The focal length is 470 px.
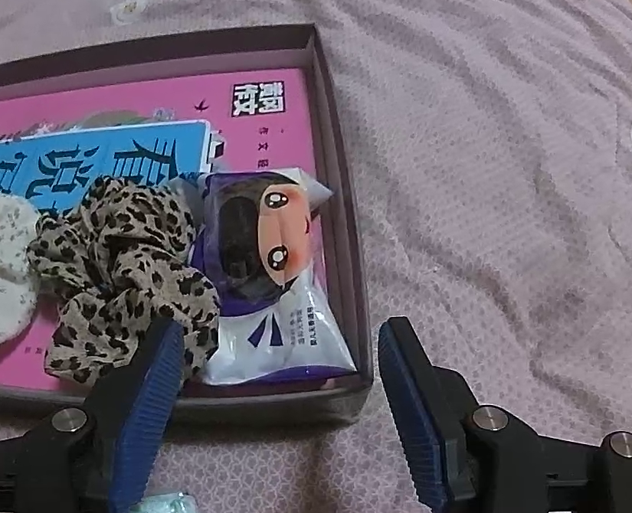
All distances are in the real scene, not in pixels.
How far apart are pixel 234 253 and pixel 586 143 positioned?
223 mm

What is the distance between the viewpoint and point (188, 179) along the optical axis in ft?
0.631

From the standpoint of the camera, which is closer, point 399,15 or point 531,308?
point 531,308

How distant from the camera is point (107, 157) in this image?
0.800 ft

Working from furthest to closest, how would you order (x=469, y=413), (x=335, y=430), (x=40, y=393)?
(x=335, y=430) > (x=40, y=393) > (x=469, y=413)

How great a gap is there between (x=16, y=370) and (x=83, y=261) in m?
0.059

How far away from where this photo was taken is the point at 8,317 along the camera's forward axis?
0.170 meters

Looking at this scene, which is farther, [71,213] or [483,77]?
[483,77]

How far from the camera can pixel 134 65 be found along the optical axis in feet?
0.916

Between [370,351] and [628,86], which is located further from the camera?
[628,86]

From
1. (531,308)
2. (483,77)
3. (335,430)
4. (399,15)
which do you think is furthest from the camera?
(399,15)

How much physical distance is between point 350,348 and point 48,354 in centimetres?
10.1

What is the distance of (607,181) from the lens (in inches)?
9.29

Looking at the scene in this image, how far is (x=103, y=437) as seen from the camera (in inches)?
2.89

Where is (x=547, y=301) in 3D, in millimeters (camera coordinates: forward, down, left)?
(201, 23, -107)

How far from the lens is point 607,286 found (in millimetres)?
203

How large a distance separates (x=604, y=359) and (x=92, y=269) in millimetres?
224

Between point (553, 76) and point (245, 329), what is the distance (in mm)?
272

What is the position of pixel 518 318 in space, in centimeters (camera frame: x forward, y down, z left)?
(19.7, 2.9, -9.0)

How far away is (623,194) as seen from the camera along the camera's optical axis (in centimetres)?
23.2

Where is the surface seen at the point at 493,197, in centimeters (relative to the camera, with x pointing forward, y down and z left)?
(22.9, -2.8, -9.1)

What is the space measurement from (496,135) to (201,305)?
0.192m

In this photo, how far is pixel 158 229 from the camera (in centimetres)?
17.0
